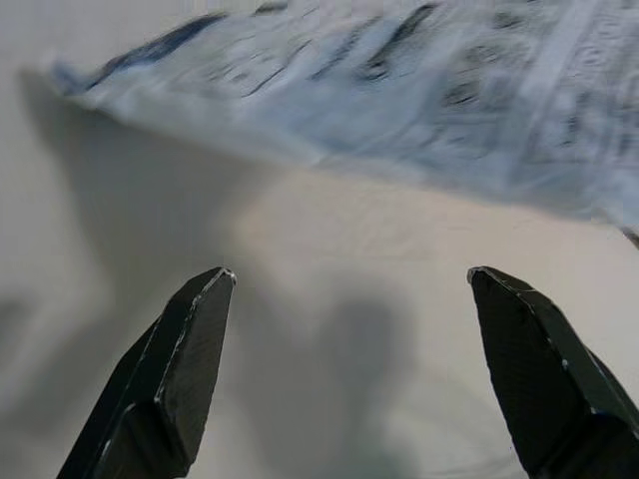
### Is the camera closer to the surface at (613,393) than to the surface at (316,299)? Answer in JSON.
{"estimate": true}

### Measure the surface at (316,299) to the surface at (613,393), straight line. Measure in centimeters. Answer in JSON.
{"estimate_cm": 17.8}

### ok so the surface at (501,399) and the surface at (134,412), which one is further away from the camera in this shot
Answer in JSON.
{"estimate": "surface at (501,399)"}

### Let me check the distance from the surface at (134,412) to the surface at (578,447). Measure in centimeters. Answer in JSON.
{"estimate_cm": 7.1}

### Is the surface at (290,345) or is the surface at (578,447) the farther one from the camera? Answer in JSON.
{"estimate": "surface at (290,345)"}

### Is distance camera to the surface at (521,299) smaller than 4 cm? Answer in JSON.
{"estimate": false}

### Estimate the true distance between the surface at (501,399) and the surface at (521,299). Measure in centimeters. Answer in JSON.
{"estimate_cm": 2.1}

